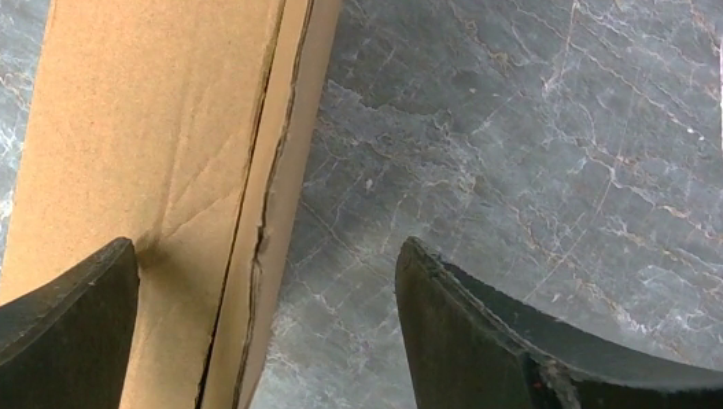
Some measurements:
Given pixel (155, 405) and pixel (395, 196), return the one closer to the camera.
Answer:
pixel (155, 405)
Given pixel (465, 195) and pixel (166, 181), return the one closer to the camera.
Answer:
pixel (166, 181)
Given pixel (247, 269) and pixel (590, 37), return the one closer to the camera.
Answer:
pixel (247, 269)
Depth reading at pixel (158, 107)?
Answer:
14.1 centimetres
